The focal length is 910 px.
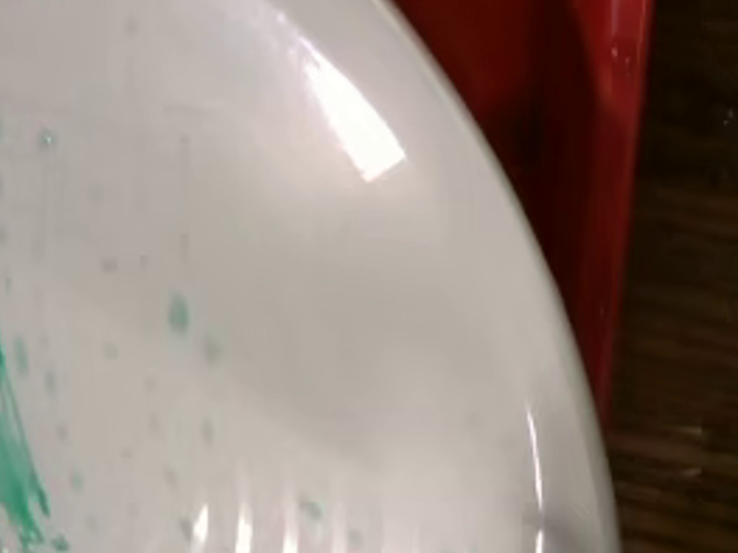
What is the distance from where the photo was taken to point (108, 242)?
0.123 meters

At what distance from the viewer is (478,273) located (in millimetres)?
100

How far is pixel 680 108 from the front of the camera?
10.1 centimetres

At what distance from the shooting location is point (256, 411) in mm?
120

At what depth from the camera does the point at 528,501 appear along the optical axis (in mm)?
103

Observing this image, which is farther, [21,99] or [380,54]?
[21,99]

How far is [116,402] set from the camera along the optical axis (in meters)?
0.129

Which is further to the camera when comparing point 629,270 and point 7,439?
point 7,439

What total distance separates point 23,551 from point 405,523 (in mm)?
63

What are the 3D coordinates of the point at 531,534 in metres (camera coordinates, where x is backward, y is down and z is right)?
(-0.104, 0.030, 0.019)

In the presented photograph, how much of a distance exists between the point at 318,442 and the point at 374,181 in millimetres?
35

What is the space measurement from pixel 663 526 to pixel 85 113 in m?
0.092

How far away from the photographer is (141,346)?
125 mm

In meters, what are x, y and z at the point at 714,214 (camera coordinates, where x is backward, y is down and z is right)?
(-0.103, -0.007, 0.041)

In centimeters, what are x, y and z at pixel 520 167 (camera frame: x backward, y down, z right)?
(-10.5, -1.3, 1.8)

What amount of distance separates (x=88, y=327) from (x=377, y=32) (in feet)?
0.190

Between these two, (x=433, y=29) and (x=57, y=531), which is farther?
(x=57, y=531)

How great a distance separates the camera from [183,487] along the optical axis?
0.420ft

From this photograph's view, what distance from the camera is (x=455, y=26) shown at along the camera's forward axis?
105 millimetres
